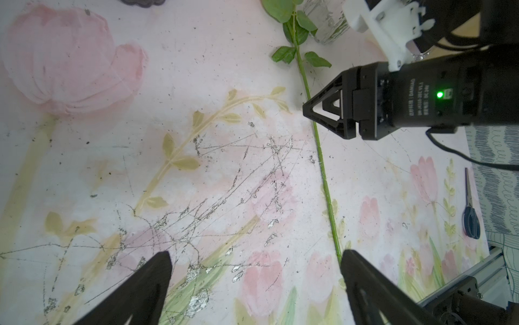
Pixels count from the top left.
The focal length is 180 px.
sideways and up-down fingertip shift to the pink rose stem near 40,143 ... Left by 195 mm, up by 24 mm
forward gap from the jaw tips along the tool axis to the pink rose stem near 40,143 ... 90 mm
